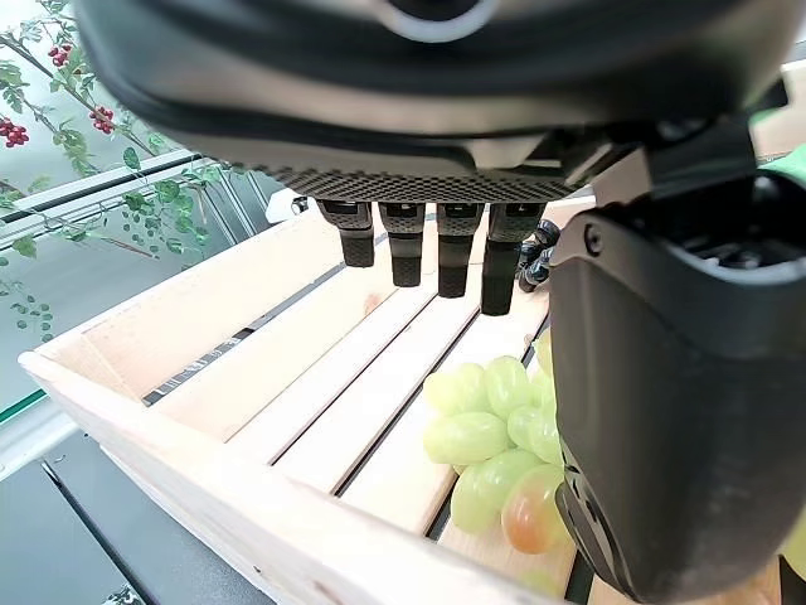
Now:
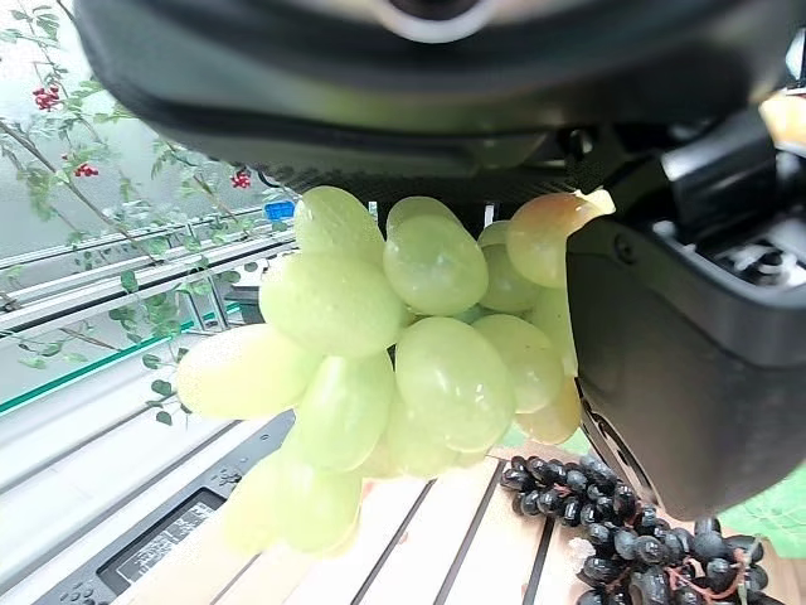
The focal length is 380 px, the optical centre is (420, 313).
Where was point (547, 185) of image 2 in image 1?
on the gripper
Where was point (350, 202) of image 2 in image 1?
moved
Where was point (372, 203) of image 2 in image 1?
moved
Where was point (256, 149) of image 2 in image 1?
on the gripper
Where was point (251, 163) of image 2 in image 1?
on the gripper
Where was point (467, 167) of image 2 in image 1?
on the gripper
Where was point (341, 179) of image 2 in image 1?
on the gripper
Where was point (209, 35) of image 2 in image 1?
on the gripper
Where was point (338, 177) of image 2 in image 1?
on the gripper
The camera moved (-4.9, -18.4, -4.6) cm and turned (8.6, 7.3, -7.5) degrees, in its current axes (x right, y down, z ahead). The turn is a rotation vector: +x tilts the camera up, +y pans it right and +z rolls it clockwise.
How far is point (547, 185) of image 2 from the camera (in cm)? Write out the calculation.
Same point in image 1: it moves with the camera, so can't triangulate
Estimated depth ≈ 8.1 cm
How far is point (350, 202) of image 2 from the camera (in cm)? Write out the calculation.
Same point in image 1: it moved, so can't triangulate
Estimated depth ≈ 8.7 cm
